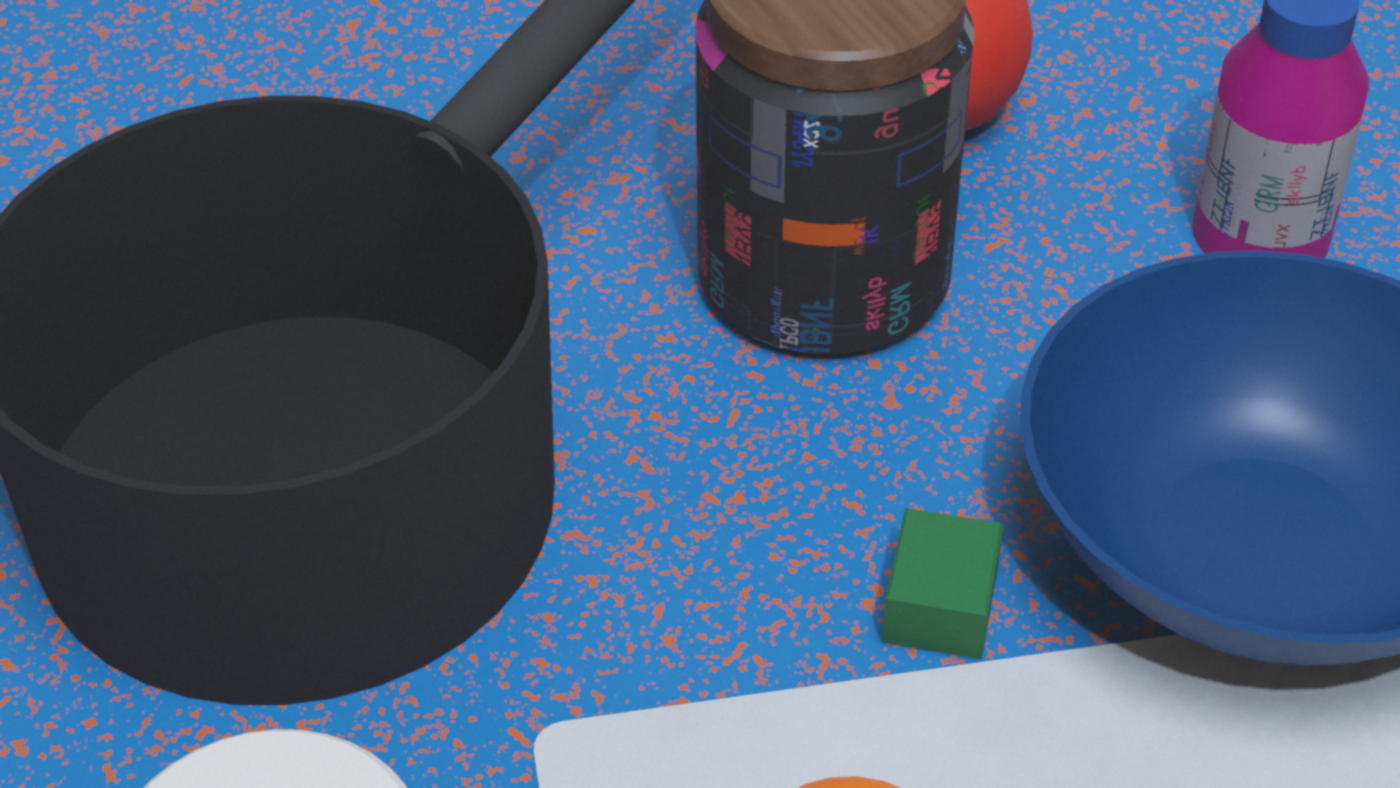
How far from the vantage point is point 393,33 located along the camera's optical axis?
924mm

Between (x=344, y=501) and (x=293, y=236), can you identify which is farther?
(x=293, y=236)

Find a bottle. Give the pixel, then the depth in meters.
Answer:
(1283, 132), 0.777 meters

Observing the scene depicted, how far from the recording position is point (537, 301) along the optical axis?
67.7 cm

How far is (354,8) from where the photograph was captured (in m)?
0.936

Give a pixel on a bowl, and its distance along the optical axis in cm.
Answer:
(1232, 450), 75.7 cm

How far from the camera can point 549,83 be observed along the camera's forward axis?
29.67 inches

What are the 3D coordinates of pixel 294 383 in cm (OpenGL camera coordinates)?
(-13.4, 0.3, -78.3)

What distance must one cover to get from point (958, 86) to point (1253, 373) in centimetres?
13.5

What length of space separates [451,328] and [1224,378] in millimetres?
254

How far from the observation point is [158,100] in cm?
89.6

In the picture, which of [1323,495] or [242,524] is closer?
[242,524]

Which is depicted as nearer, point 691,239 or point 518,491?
point 518,491

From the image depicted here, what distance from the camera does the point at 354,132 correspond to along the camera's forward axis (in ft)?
2.454

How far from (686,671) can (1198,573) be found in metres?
0.160

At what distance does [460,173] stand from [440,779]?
0.188 metres

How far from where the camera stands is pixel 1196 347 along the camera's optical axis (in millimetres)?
760

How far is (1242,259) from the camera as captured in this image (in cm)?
75.2

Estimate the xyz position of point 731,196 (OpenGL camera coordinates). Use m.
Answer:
(0.010, 0.063, -0.759)
